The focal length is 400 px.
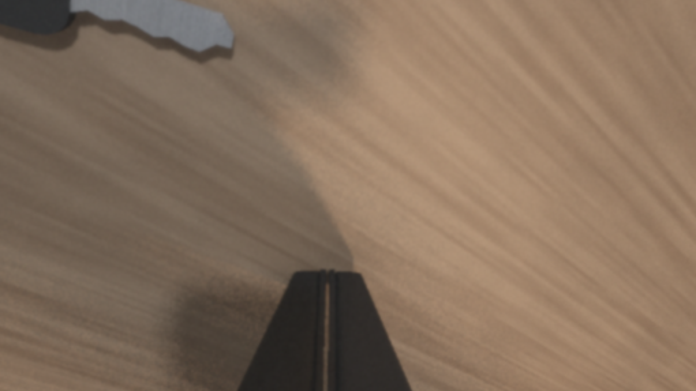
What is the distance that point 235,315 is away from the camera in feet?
0.412

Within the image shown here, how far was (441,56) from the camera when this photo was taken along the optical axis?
9.5 centimetres

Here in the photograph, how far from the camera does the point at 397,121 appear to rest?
0.101 meters

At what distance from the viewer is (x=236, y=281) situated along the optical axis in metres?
0.119

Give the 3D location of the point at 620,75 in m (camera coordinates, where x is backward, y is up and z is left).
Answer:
(-0.106, 0.031, -0.070)

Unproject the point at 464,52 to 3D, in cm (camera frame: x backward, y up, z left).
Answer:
(-9.5, 3.4, -2.7)

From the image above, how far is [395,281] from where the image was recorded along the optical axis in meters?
0.130

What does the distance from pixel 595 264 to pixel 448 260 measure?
5.5 cm

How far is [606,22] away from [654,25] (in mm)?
13

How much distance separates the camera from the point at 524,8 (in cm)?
9.2

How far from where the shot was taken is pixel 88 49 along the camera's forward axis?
8.0cm

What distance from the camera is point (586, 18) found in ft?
0.315

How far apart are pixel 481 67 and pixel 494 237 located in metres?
0.055

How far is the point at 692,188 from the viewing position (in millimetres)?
131

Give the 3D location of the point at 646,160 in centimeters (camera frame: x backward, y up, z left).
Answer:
(-12.2, 1.0, -8.7)
